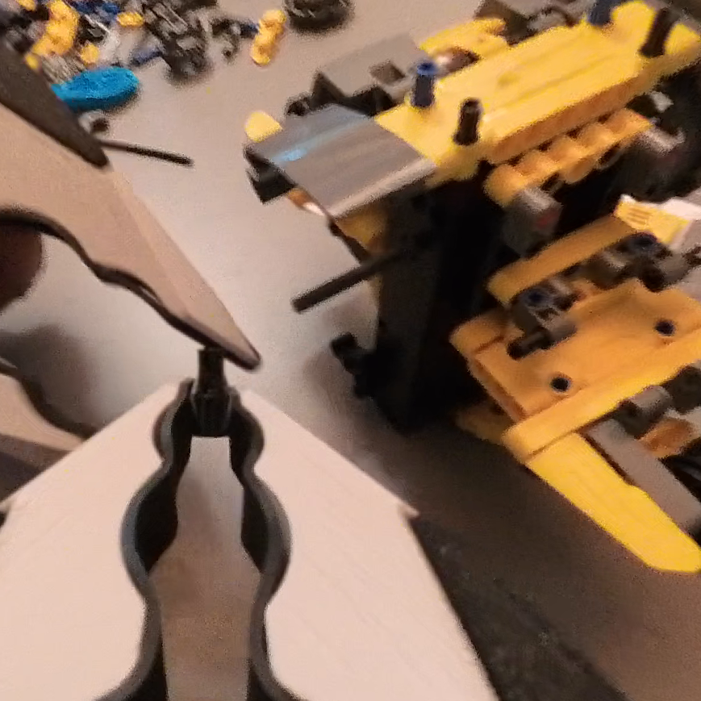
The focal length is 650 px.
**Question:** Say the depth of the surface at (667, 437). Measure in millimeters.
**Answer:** Estimated at 184 mm.

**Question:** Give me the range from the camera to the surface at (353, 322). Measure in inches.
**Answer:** I'd say 11.2 in.

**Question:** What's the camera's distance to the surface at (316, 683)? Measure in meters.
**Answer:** It's 0.067 m away.

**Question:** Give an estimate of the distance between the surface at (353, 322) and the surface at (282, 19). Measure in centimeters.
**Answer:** Around 22.4 cm.

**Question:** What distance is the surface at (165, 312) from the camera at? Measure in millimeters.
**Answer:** Approximately 167 mm.

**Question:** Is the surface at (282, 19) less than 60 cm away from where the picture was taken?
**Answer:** yes

